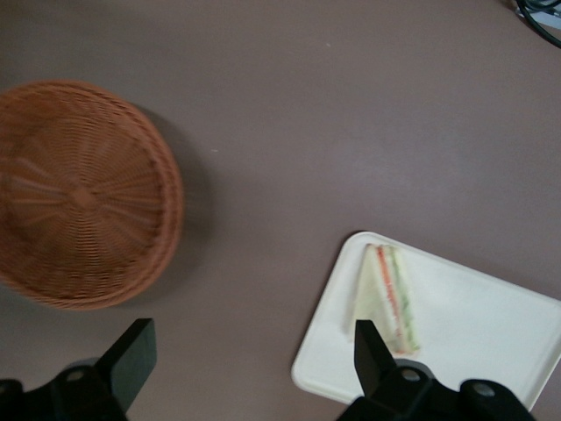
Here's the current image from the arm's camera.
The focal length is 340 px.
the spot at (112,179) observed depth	0.462m
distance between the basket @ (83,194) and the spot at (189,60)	0.232m
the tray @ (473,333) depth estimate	0.513m
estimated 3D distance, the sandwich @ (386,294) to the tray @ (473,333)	0.152m
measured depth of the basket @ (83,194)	0.466m
